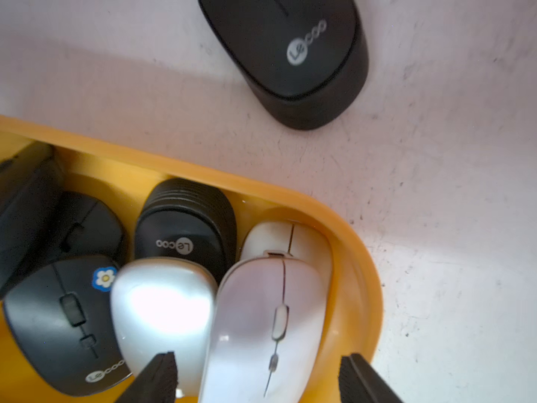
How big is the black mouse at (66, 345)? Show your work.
True size ≈ 7.7 cm
Edges: (56, 261), (73, 396)
Size in the image = sqrt((73 - 56)^2 + (396 - 261)^2) = 136 px
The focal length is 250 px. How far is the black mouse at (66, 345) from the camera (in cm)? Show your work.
Distance from the camera = focal length * true size / size in the image = 250 * 7.7 / 136 = 14.2 cm
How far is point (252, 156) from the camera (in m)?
0.16
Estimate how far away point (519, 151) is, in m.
0.14
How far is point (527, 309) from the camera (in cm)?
16.2
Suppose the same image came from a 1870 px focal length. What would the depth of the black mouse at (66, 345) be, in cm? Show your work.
Distance from the camera = focal length * true size / size in the image = 1870 * 7.7 / 136 = 105.9 cm
